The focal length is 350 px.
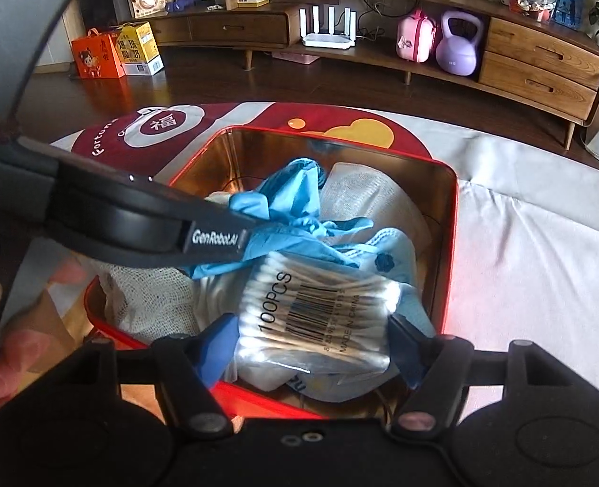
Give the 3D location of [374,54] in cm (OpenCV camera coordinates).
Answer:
(32.4, -83.0, 137.3)

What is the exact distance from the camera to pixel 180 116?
0.410 m

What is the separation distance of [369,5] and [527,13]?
76.9cm

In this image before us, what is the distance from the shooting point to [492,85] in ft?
3.784

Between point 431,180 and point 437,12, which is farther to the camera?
point 437,12

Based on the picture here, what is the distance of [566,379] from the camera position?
0.204 feet

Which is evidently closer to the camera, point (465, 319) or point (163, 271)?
point (163, 271)

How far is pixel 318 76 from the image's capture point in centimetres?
154.8

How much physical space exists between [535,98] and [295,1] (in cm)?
114.0

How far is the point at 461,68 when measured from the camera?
3.863ft

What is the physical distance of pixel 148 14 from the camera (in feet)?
5.303

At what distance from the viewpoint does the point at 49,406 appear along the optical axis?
2.05 inches

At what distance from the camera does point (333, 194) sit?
8.97 inches

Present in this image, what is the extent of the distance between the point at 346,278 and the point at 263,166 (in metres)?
0.153

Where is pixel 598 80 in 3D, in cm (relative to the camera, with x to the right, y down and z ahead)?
(113.6, -62.3, 87.2)

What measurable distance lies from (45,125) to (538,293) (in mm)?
2276

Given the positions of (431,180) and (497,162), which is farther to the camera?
(497,162)
